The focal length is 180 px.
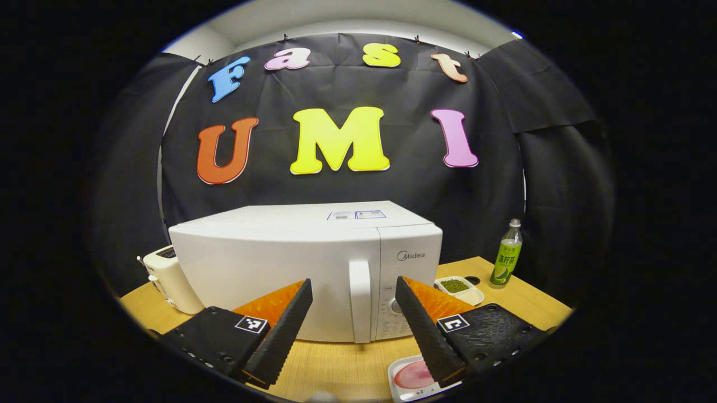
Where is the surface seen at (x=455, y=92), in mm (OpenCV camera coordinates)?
(449, -581, 567)

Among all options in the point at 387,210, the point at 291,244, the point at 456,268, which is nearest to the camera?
the point at 291,244

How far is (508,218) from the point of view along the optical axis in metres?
0.552

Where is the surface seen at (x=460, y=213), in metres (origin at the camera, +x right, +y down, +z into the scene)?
(0.390, 0.039, 0.593)

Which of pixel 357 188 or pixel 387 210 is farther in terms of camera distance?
pixel 357 188

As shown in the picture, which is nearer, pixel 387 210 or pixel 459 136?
pixel 387 210

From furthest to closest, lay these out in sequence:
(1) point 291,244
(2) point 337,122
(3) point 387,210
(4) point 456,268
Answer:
(2) point 337,122, (4) point 456,268, (3) point 387,210, (1) point 291,244

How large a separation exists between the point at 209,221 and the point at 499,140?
0.972 metres

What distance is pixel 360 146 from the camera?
57.9 centimetres

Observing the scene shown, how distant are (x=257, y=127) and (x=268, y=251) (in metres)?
0.587

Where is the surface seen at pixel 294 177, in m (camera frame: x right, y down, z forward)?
(-0.205, -0.102, 0.560)

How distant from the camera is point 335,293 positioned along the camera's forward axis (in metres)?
0.175

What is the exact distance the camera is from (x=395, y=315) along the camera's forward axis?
0.606 feet

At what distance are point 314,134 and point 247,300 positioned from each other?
0.571 metres

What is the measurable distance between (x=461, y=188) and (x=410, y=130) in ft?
1.011

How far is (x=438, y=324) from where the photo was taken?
6.4 cm

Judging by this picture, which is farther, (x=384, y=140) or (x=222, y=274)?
(x=384, y=140)

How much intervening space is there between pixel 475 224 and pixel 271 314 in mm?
728

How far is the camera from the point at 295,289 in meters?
0.120

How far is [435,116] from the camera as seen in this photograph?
0.571 metres

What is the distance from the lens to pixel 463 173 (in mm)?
580

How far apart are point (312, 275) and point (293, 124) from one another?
583 millimetres

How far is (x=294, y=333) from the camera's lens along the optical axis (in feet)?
0.260
